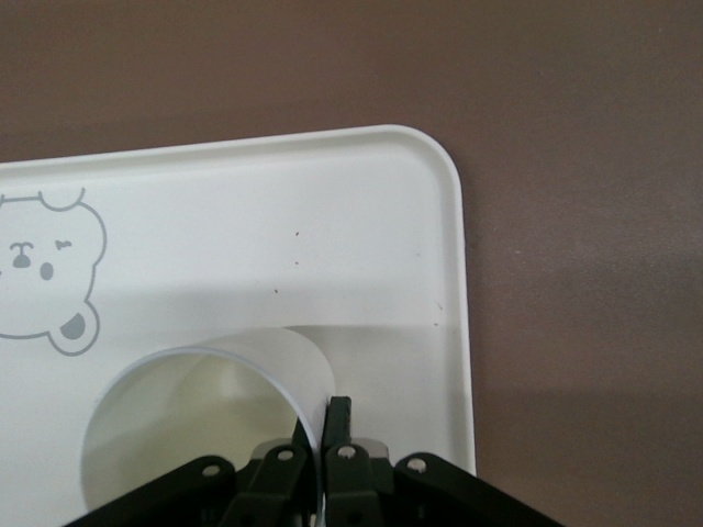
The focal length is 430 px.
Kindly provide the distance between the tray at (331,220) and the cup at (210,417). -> 10 centimeters
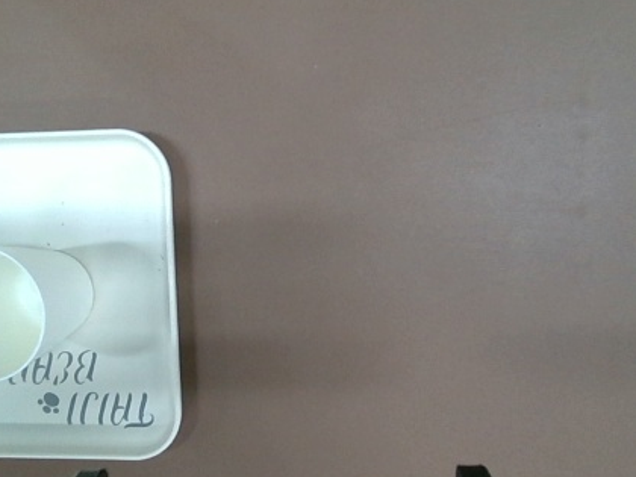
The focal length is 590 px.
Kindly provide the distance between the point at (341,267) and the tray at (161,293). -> 12 centimeters
